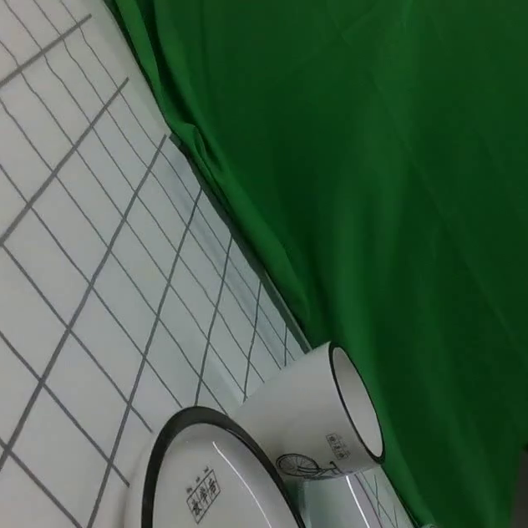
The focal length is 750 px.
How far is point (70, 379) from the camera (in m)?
0.319
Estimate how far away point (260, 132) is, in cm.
62.0
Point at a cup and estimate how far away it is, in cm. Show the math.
Position in the image: (308, 416)
Opposite edges: (281, 371), (346, 474)
Apparent span = sqrt((346 - 281)^2 + (474 - 371)^2) = 122 px
Real span ≈ 7.0 cm
Depth = focal length * real span / apparent span = 750 * 7.0 / 122 = 43.0 cm
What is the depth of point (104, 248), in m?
0.397
